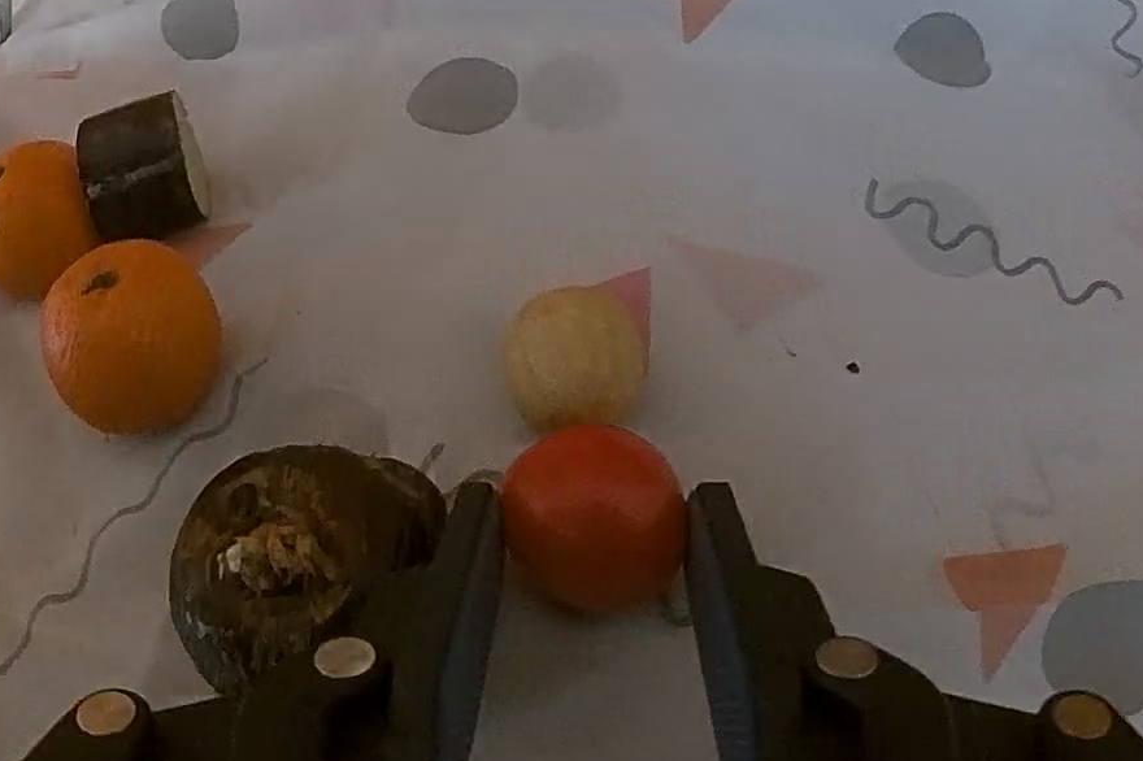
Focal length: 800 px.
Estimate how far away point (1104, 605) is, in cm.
11.3
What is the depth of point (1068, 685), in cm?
10.5
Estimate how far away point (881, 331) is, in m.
0.158
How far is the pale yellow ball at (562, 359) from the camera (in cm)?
14.1
